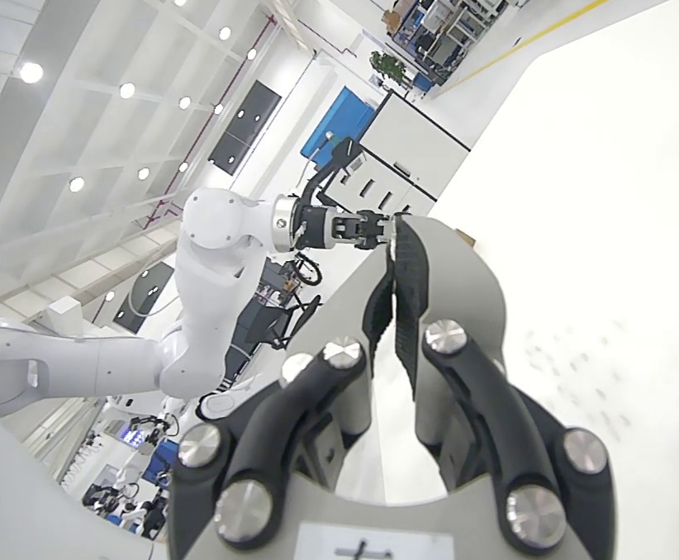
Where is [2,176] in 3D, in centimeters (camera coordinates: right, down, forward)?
(-327.8, -100.5, 385.1)

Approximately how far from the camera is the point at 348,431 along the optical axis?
0.303 ft

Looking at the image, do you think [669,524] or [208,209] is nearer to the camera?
[669,524]

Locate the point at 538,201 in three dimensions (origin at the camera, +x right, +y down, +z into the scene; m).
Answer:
(0.213, -0.084, 0.396)

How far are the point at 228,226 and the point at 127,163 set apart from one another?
19.271 ft

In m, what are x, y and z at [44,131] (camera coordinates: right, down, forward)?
(-2.967, -1.487, 3.941)

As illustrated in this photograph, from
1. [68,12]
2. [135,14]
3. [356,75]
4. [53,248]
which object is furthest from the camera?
[356,75]

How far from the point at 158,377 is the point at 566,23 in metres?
3.90

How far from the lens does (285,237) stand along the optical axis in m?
0.49

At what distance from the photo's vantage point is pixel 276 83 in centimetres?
607.8

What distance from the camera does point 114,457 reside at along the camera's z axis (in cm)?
387.3

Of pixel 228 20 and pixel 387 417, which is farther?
pixel 228 20

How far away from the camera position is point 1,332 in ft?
1.90

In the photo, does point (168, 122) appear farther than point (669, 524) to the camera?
Yes

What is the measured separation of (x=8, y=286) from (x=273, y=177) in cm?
363.0

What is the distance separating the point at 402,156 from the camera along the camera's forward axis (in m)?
2.40

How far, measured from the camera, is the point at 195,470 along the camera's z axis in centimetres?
7.3

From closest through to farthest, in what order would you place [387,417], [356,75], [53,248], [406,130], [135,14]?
[387,417] → [406,130] → [135,14] → [53,248] → [356,75]

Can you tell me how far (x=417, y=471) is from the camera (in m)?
0.36

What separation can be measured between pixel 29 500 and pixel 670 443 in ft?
1.82

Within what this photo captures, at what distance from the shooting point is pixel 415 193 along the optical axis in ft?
8.09

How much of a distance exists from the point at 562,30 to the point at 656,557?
12.866ft

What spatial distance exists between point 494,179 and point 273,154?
19.628 feet
